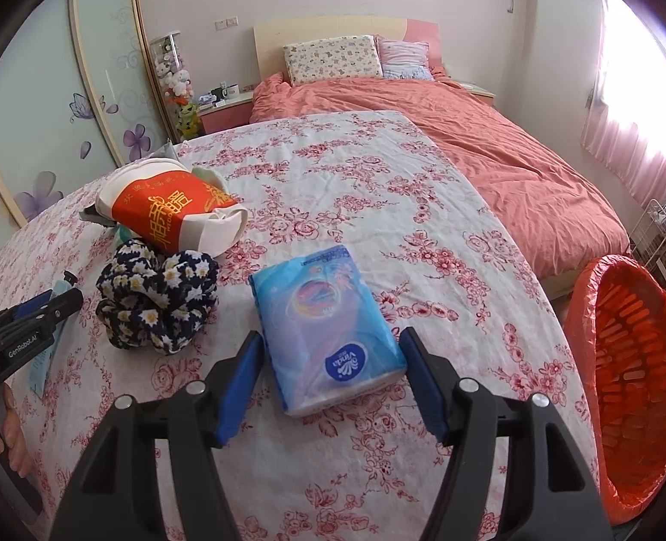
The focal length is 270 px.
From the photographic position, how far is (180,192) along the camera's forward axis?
137 mm

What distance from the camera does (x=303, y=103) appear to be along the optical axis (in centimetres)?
117.3

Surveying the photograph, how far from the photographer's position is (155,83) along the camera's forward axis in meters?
1.342

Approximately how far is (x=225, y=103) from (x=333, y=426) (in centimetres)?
200.1

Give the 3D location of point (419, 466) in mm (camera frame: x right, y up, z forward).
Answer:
(37, -84, 86)

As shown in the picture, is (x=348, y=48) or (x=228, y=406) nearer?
(x=228, y=406)

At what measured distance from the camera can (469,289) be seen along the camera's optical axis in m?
0.140

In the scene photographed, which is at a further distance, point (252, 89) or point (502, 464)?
point (252, 89)

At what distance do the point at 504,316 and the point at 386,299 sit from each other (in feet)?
0.234

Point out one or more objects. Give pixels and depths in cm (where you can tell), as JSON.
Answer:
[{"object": "dark daisy-print cloth", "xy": [157, 301], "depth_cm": 10.0}, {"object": "blue tissue pack", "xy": [325, 322], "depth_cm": 11.0}, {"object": "orange lined basket", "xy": [624, 378]}]

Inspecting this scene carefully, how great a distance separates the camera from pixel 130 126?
3.868 feet

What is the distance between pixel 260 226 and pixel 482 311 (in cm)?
15.5

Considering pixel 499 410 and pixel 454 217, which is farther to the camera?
pixel 454 217

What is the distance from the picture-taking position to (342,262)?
0.419 ft

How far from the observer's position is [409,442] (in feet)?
0.307

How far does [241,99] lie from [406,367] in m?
1.942

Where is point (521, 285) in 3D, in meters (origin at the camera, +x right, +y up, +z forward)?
(0.122, -0.010, 0.139)

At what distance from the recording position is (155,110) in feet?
4.829
